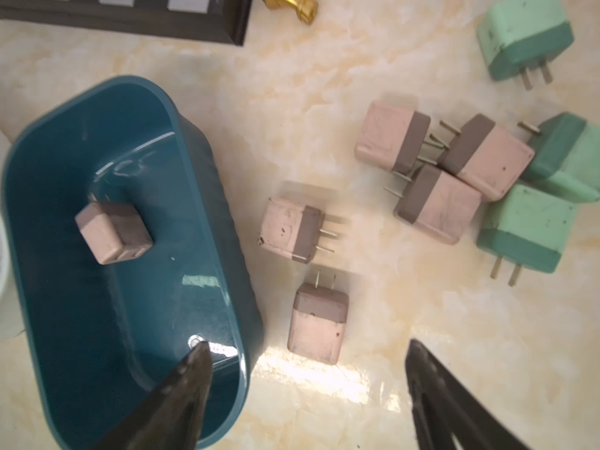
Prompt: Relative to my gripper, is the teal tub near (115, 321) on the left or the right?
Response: left

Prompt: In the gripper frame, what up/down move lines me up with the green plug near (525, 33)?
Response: 0.118 m up

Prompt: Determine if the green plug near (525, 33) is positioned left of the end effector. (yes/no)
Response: no

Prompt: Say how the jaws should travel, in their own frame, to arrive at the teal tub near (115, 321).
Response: 0.190 m left, 0.102 m down, 0.113 m forward

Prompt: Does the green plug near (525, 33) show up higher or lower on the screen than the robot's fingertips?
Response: higher

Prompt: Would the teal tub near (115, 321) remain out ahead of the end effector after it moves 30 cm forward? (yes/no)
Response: no

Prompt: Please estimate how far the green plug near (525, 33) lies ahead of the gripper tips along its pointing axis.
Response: 0.149 m

